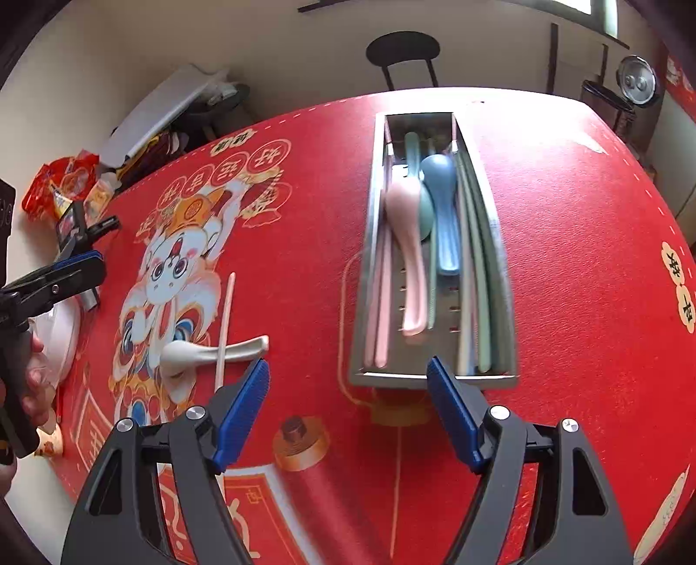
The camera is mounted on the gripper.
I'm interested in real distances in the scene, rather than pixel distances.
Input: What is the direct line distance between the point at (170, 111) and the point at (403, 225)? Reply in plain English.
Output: About 97 centimetres.
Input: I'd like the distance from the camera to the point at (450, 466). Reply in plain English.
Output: Somewhere near 14 centimetres.
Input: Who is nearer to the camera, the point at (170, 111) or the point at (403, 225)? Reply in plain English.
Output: The point at (403, 225) is closer to the camera.
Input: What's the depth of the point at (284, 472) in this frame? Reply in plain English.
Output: I'd estimate 16 centimetres.
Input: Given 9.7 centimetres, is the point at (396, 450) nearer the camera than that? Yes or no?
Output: no
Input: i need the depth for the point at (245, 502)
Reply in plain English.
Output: 16 centimetres or so.
